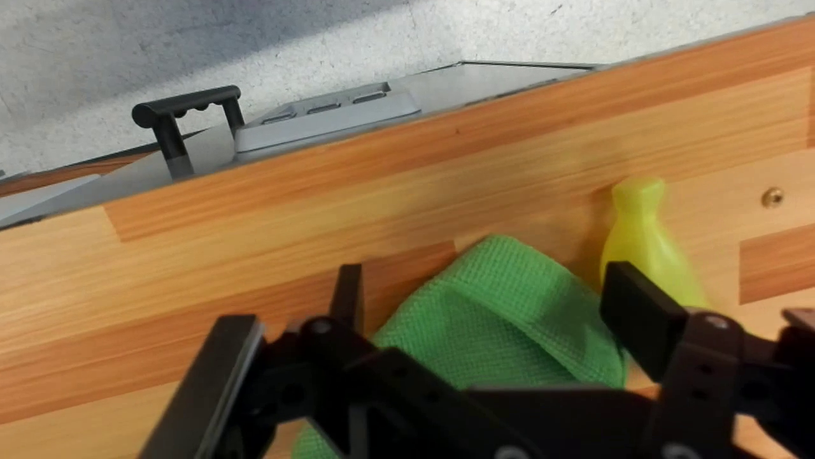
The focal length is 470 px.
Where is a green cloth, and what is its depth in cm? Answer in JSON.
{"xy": [484, 331], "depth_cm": 16.1}
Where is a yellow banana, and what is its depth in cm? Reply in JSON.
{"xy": [650, 248], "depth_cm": 14.6}
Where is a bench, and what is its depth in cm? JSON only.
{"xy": [286, 217], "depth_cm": 16.6}
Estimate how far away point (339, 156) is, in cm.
16.0
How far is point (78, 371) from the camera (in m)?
0.183
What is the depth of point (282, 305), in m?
0.176
